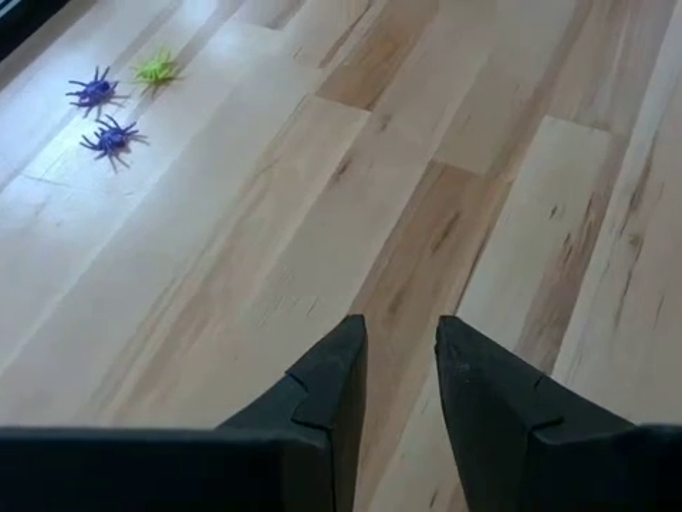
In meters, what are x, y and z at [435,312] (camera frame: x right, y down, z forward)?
(0.042, 0.025, 0.200)

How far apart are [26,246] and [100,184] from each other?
0.05 meters

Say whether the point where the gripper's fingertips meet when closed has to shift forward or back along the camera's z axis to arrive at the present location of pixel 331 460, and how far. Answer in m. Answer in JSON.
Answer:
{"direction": "back", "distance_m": 0.054}

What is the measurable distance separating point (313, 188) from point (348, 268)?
5.2cm

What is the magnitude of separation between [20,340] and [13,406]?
0.03 metres

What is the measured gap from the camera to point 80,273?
0.24 m

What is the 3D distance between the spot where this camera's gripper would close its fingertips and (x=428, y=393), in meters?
0.09

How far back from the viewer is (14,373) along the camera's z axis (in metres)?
0.22

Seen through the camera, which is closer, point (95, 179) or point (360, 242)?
point (360, 242)

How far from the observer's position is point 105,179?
269mm

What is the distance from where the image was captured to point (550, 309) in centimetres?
19.2

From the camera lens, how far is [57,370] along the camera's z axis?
0.22 m

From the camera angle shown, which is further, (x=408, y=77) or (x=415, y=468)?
(x=408, y=77)

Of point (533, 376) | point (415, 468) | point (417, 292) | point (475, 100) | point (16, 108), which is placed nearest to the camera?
point (533, 376)

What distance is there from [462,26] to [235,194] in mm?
175

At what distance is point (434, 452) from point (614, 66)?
0.749 feet

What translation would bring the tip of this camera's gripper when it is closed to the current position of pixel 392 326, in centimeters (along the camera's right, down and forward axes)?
(0.7, 1.1, 9.1)

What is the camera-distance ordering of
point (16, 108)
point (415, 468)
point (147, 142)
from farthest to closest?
point (16, 108)
point (147, 142)
point (415, 468)

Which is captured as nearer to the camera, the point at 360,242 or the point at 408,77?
the point at 360,242

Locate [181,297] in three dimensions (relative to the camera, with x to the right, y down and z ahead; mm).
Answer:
(-77, 20, 225)

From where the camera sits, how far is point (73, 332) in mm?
226

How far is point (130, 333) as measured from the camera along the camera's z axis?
0.22 meters

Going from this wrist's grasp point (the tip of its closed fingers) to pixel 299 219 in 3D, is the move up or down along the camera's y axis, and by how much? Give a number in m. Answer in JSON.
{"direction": "up", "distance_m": 0.038}

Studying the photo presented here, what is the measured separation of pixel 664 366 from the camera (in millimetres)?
173

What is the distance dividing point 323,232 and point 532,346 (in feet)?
0.36

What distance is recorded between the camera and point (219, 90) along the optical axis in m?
0.29

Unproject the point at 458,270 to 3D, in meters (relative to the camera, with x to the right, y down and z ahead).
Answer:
(0.053, 0.007, 0.207)
